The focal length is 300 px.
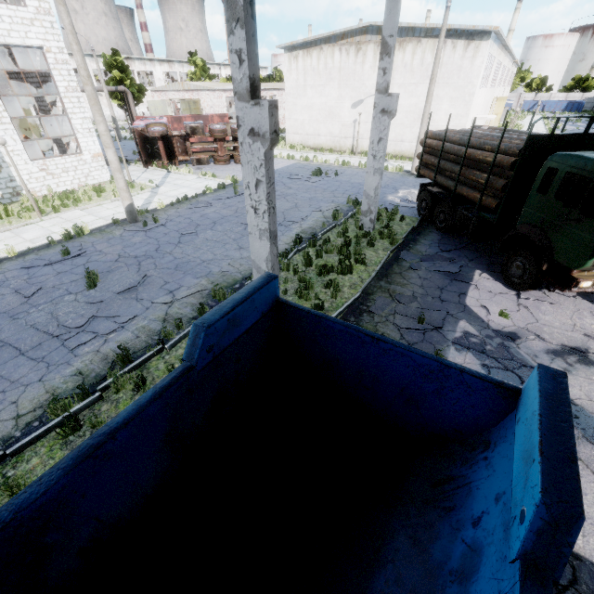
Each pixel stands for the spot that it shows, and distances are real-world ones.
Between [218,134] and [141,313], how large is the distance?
19023mm

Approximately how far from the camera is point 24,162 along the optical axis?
1641 cm

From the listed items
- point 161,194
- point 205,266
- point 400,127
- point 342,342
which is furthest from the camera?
point 400,127

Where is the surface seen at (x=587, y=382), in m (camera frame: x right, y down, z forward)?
(6.01, 1.78, 6.16)

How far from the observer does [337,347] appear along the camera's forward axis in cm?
334

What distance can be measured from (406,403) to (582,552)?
11.5 ft

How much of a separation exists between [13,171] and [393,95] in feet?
64.3

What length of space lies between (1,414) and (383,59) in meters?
13.6

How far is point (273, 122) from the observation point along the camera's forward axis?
5.28 m

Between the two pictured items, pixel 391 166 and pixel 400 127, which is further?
pixel 400 127

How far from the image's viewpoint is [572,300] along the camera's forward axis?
8461 mm

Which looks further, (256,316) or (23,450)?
(23,450)

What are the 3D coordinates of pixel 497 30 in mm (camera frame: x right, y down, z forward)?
(12690, -16930, 18844)

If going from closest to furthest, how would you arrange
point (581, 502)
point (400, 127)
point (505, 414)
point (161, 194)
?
1. point (581, 502)
2. point (505, 414)
3. point (161, 194)
4. point (400, 127)

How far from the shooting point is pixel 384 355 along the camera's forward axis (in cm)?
301

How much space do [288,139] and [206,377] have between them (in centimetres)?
3244

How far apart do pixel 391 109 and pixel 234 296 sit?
10.3 m

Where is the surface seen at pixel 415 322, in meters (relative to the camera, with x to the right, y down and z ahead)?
(3.09, 0.67, 7.76)

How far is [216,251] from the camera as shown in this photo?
11.3 meters

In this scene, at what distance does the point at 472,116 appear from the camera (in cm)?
2383

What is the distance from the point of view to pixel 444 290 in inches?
354

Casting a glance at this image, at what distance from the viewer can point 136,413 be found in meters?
2.32

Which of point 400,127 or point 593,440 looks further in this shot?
point 400,127
